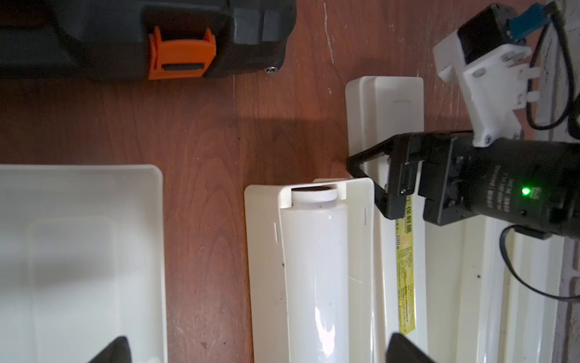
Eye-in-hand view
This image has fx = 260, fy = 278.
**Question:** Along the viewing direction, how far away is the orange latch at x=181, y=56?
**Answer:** Estimated at 0.138 metres.

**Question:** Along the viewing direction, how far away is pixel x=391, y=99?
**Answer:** Estimated at 0.273 metres.

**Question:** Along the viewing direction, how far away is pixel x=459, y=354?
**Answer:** Estimated at 0.312 metres.

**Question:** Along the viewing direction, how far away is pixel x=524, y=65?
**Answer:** Estimated at 0.207 metres.

